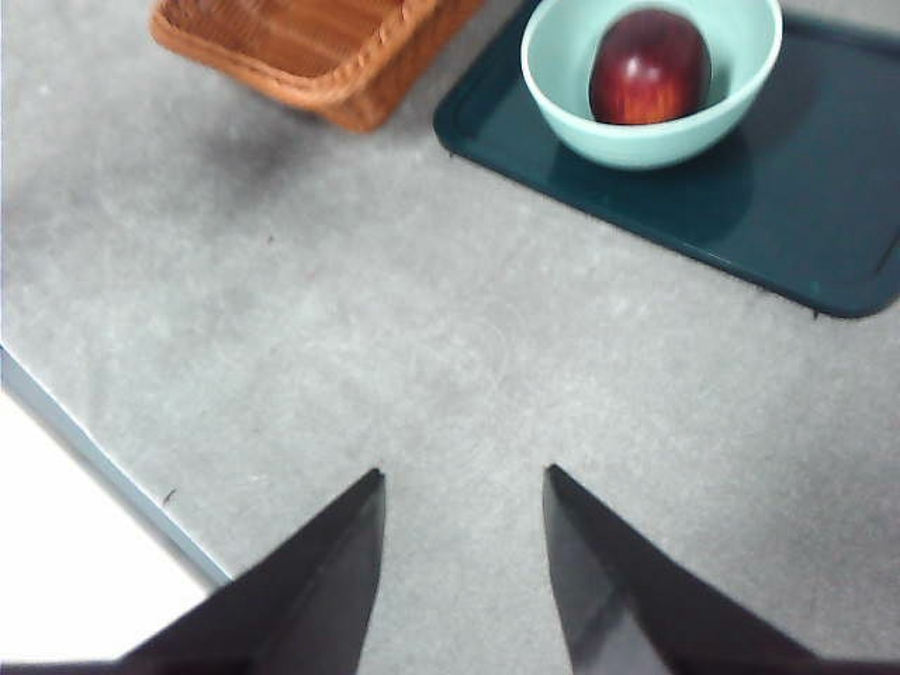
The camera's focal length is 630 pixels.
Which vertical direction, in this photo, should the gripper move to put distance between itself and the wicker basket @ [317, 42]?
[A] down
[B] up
[A]
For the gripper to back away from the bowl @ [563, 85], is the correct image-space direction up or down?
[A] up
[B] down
[B]
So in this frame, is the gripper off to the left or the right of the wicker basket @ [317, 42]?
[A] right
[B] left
[A]
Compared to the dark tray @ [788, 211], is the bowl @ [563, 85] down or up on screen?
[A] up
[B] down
[A]
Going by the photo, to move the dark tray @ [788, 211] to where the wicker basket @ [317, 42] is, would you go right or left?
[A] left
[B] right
[A]
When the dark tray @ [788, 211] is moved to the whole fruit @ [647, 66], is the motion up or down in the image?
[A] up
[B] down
[A]
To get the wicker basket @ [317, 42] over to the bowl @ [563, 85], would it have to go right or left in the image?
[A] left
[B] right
[B]
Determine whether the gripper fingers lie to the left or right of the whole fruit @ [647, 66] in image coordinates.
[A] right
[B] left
[B]
